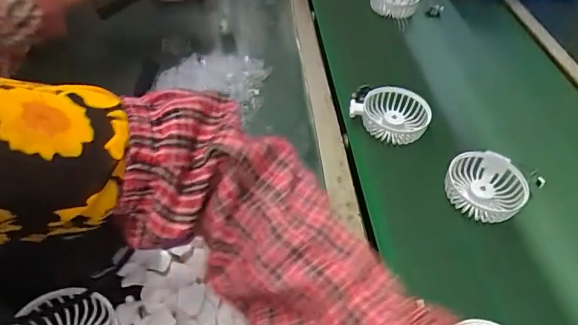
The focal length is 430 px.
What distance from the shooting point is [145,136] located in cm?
24.0

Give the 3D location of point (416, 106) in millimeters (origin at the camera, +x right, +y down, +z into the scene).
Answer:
(172, -75, 576)

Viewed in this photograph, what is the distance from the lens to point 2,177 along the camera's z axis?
0.193 metres

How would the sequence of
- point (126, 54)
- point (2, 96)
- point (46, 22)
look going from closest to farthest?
point (2, 96)
point (46, 22)
point (126, 54)

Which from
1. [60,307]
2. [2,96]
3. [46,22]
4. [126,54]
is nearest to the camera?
[2,96]

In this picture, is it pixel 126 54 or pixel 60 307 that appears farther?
pixel 126 54

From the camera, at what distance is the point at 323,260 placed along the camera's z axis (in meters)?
0.237

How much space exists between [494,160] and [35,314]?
0.503m

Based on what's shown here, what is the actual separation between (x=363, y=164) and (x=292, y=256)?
0.384 metres

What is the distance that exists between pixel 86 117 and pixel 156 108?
0.139ft

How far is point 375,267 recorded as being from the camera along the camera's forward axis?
0.244 metres

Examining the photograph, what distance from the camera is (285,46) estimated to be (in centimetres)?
68.6

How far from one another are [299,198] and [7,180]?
0.146 m

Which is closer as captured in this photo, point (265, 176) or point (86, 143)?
point (86, 143)

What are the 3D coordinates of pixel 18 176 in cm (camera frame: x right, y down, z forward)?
(-12.5, 0.7, 19.7)

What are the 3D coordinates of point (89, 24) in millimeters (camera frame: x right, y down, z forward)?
(-294, -204, 631)

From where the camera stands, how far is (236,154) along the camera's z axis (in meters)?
0.235

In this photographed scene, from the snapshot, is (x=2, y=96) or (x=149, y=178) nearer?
(x=2, y=96)

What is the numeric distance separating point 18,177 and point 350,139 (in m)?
0.438

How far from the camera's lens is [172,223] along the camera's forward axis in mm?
246

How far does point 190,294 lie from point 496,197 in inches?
13.92

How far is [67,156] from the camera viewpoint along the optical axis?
208mm

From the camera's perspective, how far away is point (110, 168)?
0.219m
